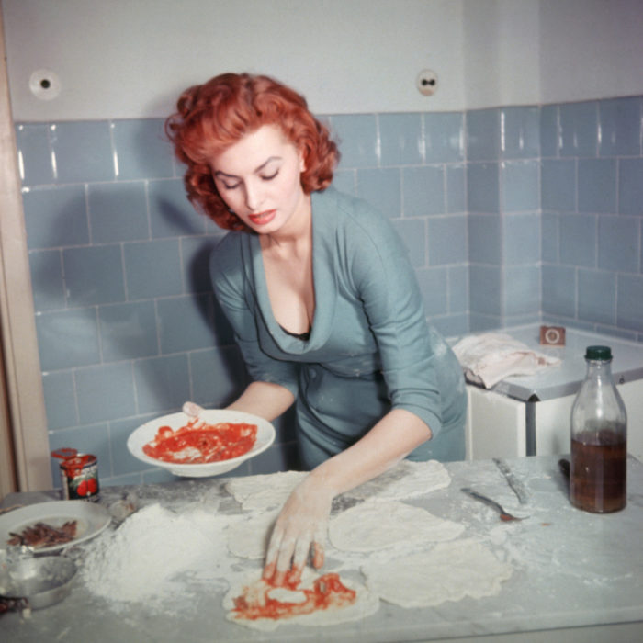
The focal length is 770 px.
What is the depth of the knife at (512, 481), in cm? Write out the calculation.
Opposite edges: (496, 458), (526, 504)
True size across the line of sight: about 10.2 cm
Apparent size = sqrt((526 - 496)^2 + (504 - 458)^2) = 55 px
Distance from the camera = focal length * true size / apparent size = 770 * 10.2 / 55 = 142.8 cm
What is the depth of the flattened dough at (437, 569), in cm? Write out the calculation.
Opposite edges: (369, 588), (509, 562)
True size across the line of sight: about 21.0 cm
Apparent size = sqrt((509 - 369)^2 + (588 - 562)^2) = 142 px
Distance from the camera = focal length * true size / apparent size = 770 * 21.0 / 142 = 113.9 cm
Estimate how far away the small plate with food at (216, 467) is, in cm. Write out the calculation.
Opposite edges: (128, 451), (275, 437)
True size across the line of sight: about 28.3 cm
Apparent size = sqrt((275 - 128)^2 + (451 - 437)^2) = 148 px
Distance from the camera = focal length * true size / apparent size = 770 * 28.3 / 148 = 147.2 cm
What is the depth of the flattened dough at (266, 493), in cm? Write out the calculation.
Opposite edges: (224, 485), (305, 476)
True size across the line of sight: about 15.5 cm
Apparent size = sqrt((305 - 224)^2 + (485 - 476)^2) = 81 px
Distance from the camera = focal length * true size / apparent size = 770 * 15.5 / 81 = 147.3 cm
